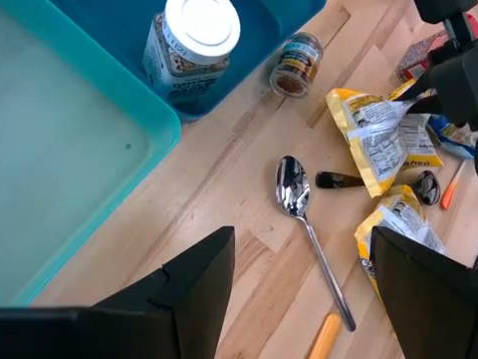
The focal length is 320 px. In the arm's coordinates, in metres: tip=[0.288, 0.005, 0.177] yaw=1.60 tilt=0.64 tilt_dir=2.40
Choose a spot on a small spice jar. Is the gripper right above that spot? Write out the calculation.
Small spice jar: pixel (295, 71)
Where the gripper would land: (186, 224)
Offset right in the image ≈ 0.089 m
Offset up in the image ≈ 0.142 m
Image right, in the arm's axes = (cos(yaw), sin(yaw)) = (cos(1.60), sin(1.60)) = (-0.029, 1.000)
Image up, in the arm's axes = (-sin(yaw), cos(yaw)) = (-1.000, -0.029)
Move = offset right × image right + offset up × image up = 0.089 × (-0.029, 1.000) + 0.142 × (-1.000, -0.029) = (-0.145, 0.085) m
Target = tip + move = (0.288, 0.005) + (-0.145, 0.085) = (0.143, 0.090) m
Distance to move = √((-0.145)² + 0.085²) = 0.168 m
Lined up (within 0.02 m)? 0.168 ≥ 0.02, so no
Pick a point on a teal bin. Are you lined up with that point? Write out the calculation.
Teal bin: pixel (67, 129)
Where the gripper would land: (186, 224)
Offset right in the image ≈ -0.092 m
Offset up in the image ≈ 0.074 m
Image right, in the arm's axes = (cos(yaw), sin(yaw)) = (cos(1.60), sin(1.60)) = (-0.029, 1.000)
Image up, in the arm's axes = (-sin(yaw), cos(yaw)) = (-1.000, -0.029)
Move = offset right × image right + offset up × image up = -0.092 × (-0.029, 1.000) + 0.074 × (-1.000, -0.029) = (-0.071, -0.094) m
Target = tip + move = (0.288, 0.005) + (-0.071, -0.094) = (0.217, -0.089) m
Distance to move = √((-0.071)² + (-0.094)²) = 0.118 m
Lined up (within 0.02 m)? 0.118 ≥ 0.02, so no
